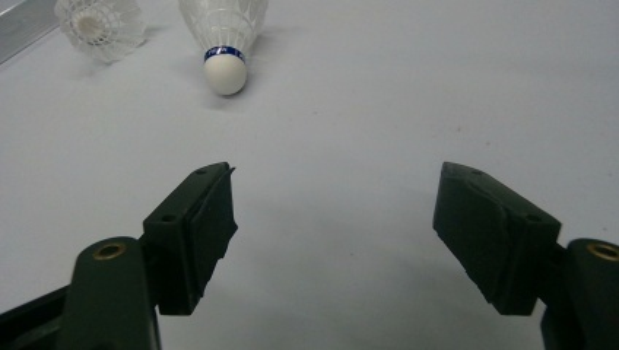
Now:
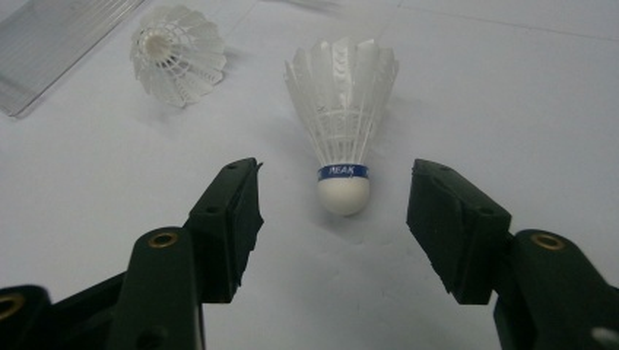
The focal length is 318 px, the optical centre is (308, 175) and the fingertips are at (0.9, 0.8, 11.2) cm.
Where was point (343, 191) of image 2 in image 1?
[222, 65]
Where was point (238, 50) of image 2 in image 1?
[159, 25]
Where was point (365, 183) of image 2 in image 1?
[242, 64]
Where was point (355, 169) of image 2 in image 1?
[232, 50]
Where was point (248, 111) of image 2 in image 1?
[163, 57]
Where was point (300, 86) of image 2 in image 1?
[189, 5]
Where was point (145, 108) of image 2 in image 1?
[76, 70]
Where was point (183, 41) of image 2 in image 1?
[110, 19]
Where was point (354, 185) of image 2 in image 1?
[231, 62]
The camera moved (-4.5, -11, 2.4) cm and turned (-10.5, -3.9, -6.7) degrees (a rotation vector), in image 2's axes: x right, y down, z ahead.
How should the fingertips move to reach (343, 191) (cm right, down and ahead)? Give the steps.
Same point in image 1: (222, 65)
Lens distortion: small
Corrected for the turn = (222, 65) rotated by (10.5, 3.9, 6.7) degrees = (256, -12)
Disparity in y = -12 − 191 = -203 px
Pixels from centre = -12 − 175 = -187 px
Depth = (focal length × move down − pixels from centre × move ahead) ÷ disparity = (318 × (-11) − (-187) × 2.4) ÷ (-203) = (-3498 − (-448.8)) ÷ (-203) = -3049.2 ÷ (-203) = 15.0 cm
Right of the camera = (x − centre x) × depth ÷ focal length = (343 − 308) × 15.0 ÷ 318 = 1.7 cm
Down from the camera = (y − centre y) × depth ÷ focal length = (191 − 175) × 15.0 ÷ 318 = 0.8 cm
Offset = (right, down, depth) − fingertips = (1.7, 0.8, 15.0) − (0.9, 0.8, 11.2) = (0.8, 0.0, 3.8) cm
Between the fingers? no
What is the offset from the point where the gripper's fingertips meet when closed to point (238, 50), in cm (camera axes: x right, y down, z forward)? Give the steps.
Same point in image 1: (159, 25)
Lens distortion: small
Corrected for the turn = (159, 25) rotated by (10.5, 3.9, 6.7) degrees = (192, -65)
Disparity in y = -65 − 50 = -115 px
Pixels from centre = -65 − 175 = -240 px
Depth = (focal length × move down − pixels from centre × move ahead) ÷ disparity = (318 × (-11) − (-240) × 2.4) ÷ (-115) = (-3498 − (-576)) ÷ (-115) = -2922 ÷ (-115) = 25.4 cm
Right of the camera = (x − centre x) × depth ÷ focal length = (238 − 308) × 25.4 ÷ 318 = -5.6 cm
Down from the camera = (y − centre y) × depth ÷ focal length = (50 − 175) × 25.4 ÷ 318 = -10.0 cm
Offset = (right, down, depth) − fingertips = (-5.6, -10.0, 25.4) − (0.9, 0.8, 11.2) = (-6.5, -10.8, 14.2) cm
Between the fingers? no
